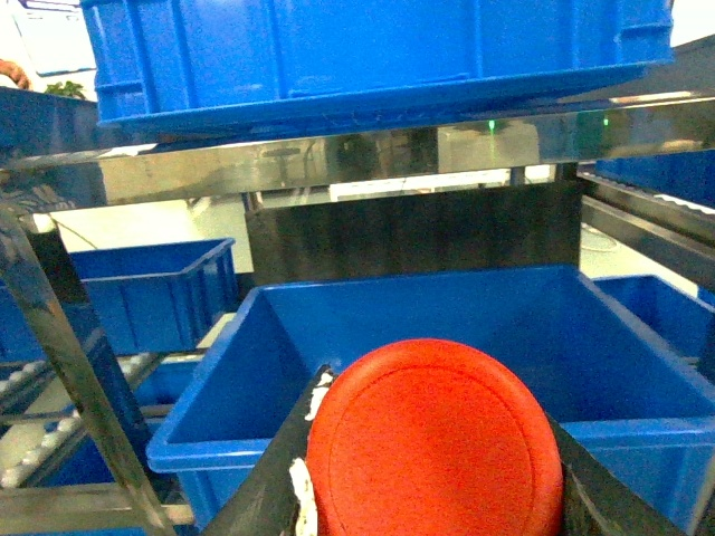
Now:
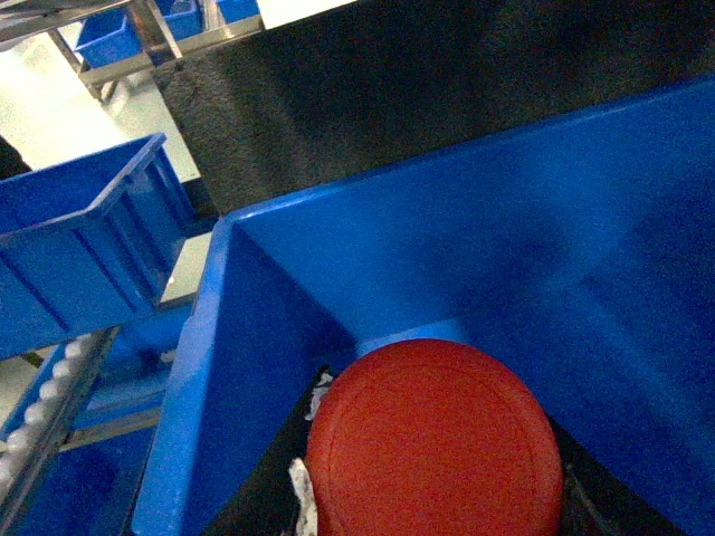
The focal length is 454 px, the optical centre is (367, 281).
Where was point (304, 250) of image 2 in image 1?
[294, 314]
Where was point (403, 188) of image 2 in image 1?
[352, 291]
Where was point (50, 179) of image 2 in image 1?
[154, 250]
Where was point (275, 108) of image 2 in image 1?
[296, 240]
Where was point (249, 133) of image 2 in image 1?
[281, 249]
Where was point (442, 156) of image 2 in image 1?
[375, 280]
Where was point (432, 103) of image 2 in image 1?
[375, 253]
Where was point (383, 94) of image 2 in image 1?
[350, 244]
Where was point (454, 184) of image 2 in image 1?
[380, 295]
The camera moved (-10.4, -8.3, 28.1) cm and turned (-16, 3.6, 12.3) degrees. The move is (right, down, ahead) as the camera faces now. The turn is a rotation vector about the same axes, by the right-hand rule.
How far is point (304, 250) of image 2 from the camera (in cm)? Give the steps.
Match in image 1: (294, 314)
Lens distortion: small
Without the rotation = (294, 314) rotated by (16, -3.6, -12.3) degrees = (258, 205)
Parallax in x = 258 - 304 = -46 px
Pixels from centre = 258 - 367 = -109 px
Depth = (focal length * move right - pixels from centre * move ahead) / parallax = (454 * (-10.4) - (-109) * 28.1) / (-46) = (-4721.6 - (-3062.9)) / (-46) = -1658.7 / (-46) = 36.1 cm
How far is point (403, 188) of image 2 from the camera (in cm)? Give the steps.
Match in image 1: (352, 291)
Lens distortion: small
Without the rotation = (352, 291) rotated by (16, -3.6, -12.3) degrees = (311, 169)
Parallax in x = 311 - 403 = -92 px
Pixels from centre = 311 - 367 = -56 px
Depth = (focal length * move right - pixels from centre * move ahead) / parallax = (454 * (-10.4) - (-56) * 28.1) / (-92) = (-4721.6 - (-1573.6)) / (-92) = -3148 / (-92) = 34.2 cm
